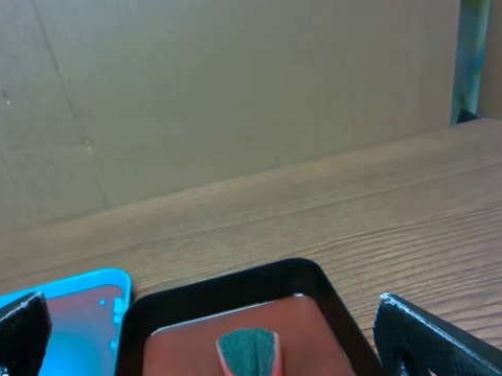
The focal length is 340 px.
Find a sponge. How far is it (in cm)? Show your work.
Position in the image: (249, 346)
Edge pixels: (218, 352), (279, 352)
Size in pixels = 279 − 218 = 61 px
Real size ≈ 4.8 cm
Distance = focal length × real size / size in pixels = 340 × 4.8 / 61 = 26.8 cm
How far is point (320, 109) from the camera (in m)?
0.603
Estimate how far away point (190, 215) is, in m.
0.540
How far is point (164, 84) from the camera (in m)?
0.570
